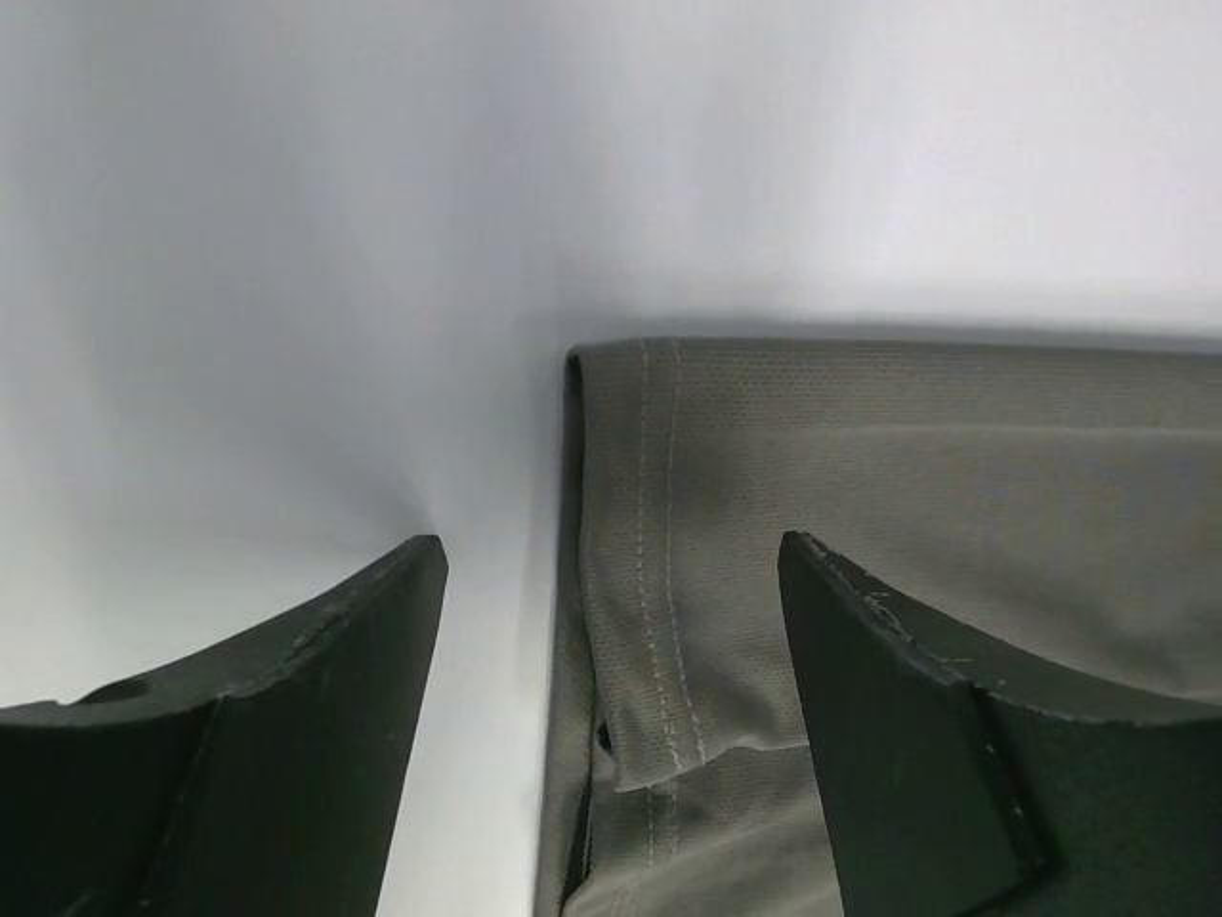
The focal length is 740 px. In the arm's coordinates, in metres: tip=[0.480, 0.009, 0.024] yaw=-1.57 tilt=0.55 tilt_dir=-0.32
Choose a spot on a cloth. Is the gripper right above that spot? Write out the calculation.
Cloth: pixel (1028, 488)
Going straight down, the gripper lands at: (599, 538)
Error right in the image ≈ 0.105 m
Error up in the image ≈ 0.001 m
Image right, in the arm's axes = (cos(yaw), sin(yaw)) = (cos(-1.57), sin(-1.57)) = (0.001, -1.000)
Image up, in the arm's axes = (-sin(yaw), cos(yaw)) = (1.000, 0.001)
Move = error right × image right + error up × image up = 0.105 × (0.001, -1.000) + 0.001 × (1.000, 0.001) = (0.001, -0.105) m
Target = tip + move = (0.480, 0.009) + (0.001, -0.105) = (0.481, -0.096) m
Length of the move = √(0.001² + (-0.105)²) = 0.105 m
Lined up (within 0.02 m)? 0.105 ≥ 0.02, so no
